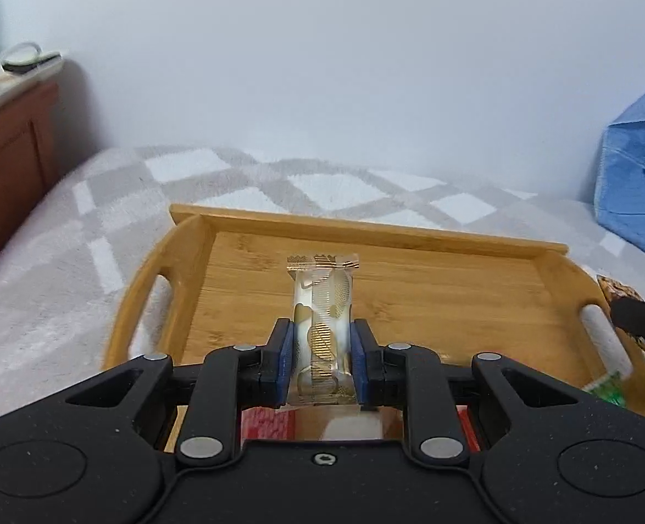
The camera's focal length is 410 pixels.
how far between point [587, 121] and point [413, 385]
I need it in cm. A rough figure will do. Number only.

62

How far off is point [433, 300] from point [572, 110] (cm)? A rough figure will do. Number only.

43

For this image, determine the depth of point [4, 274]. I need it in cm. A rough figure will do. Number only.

29

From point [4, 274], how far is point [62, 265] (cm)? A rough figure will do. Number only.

7

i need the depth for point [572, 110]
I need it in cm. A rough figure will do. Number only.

50

